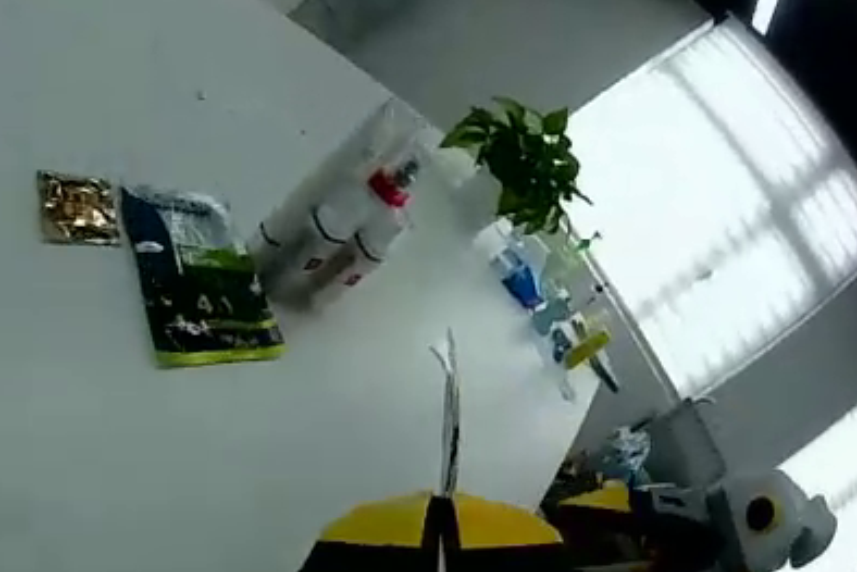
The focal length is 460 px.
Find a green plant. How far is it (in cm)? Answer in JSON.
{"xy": [518, 142], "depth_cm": 111.9}
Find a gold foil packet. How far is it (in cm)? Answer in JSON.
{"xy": [75, 207], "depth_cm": 23.5}
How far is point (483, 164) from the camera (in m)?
1.20
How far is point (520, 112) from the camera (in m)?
1.25
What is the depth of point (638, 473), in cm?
145.7
